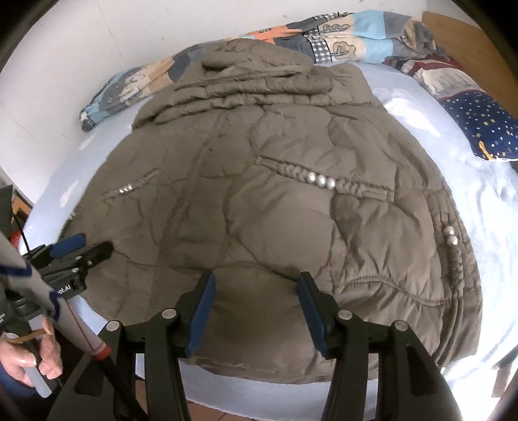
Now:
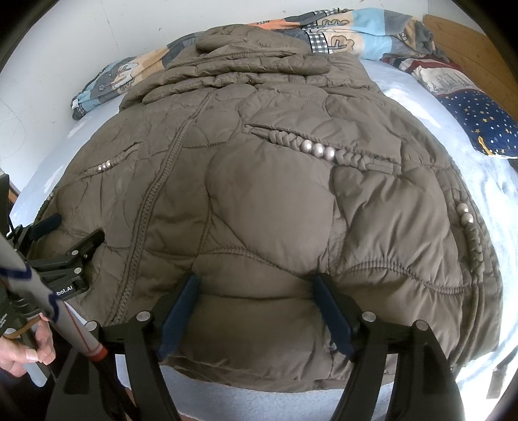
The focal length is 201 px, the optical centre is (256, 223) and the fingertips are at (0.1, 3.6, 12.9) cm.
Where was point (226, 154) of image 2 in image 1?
[241, 185]
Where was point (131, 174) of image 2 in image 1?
[154, 199]
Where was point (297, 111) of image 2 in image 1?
[302, 141]
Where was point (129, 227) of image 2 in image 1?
[156, 247]
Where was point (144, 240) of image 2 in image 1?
[170, 259]
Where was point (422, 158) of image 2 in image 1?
[414, 183]
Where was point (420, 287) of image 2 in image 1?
[408, 300]
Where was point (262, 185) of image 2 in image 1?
[272, 214]
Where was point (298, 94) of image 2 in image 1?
[302, 120]
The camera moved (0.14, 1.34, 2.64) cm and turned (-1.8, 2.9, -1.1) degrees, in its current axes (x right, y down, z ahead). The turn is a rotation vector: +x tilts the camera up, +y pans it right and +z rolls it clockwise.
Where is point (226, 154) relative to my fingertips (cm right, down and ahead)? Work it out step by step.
Same point in image 1: (241, 185)
Lens distortion: too large to triangulate
Depth by eye ≈ 14.9 cm
Right of the camera ≈ -2.3 cm
Down from the camera ≈ -5.4 cm
From the fingertips = (right, down, depth) − fingertips = (-2.3, -5.4, 14.9) − (0.1, 3.6, 12.9) = (-2.4, -9.0, 2.0) cm
Would the fingertips close on that exact spot? no
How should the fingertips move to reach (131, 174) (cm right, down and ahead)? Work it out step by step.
Same point in image 1: (154, 199)
Lens distortion: too large to triangulate
Depth by eye ≈ 17.1 cm
Right of the camera ≈ -12.7 cm
Down from the camera ≈ -5.0 cm
From the fingertips = (right, down, depth) − fingertips = (-12.7, -5.0, 17.1) − (0.1, 3.6, 12.9) = (-12.8, -8.6, 4.2) cm
Would the fingertips close on that exact spot? no
